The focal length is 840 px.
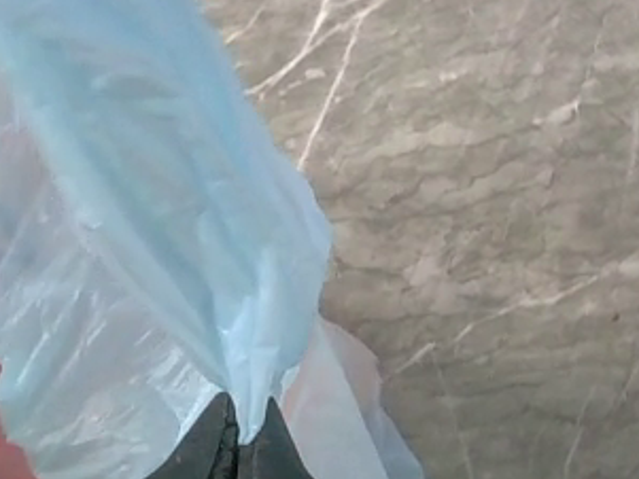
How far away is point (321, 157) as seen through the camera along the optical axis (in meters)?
0.346

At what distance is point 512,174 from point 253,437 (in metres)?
0.218

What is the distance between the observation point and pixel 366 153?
341 mm

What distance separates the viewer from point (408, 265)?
0.314 metres

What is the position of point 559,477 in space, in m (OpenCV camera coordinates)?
(0.077, 0.077, 0.266)

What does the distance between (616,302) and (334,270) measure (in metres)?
0.103

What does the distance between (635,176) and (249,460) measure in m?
0.232

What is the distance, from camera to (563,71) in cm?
32.6

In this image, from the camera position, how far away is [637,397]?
0.269m

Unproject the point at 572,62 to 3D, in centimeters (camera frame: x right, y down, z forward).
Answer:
(9.5, -6.6, 32.6)

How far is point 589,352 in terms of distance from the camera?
0.280 m

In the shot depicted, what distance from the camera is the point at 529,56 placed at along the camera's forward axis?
33.3 centimetres

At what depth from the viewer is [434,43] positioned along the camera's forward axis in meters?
0.351

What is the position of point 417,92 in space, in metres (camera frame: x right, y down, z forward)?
(0.039, -0.059, 0.344)

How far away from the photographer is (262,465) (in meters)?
0.105

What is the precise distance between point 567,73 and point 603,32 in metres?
0.021
